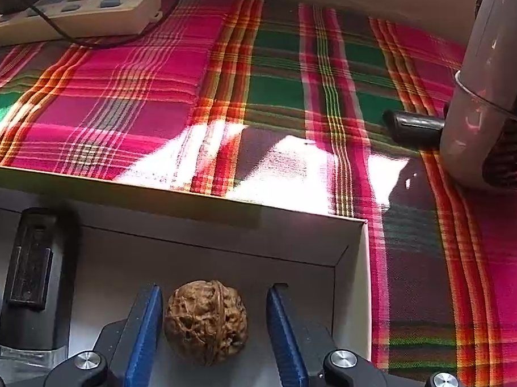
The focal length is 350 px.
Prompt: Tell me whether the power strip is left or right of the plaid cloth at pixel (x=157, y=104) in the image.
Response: left

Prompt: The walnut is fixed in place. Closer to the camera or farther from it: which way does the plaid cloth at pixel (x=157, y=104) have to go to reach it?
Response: closer

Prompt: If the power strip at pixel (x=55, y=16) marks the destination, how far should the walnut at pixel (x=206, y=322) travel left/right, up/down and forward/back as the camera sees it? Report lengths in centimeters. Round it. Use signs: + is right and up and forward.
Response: (-14, +21, +15)

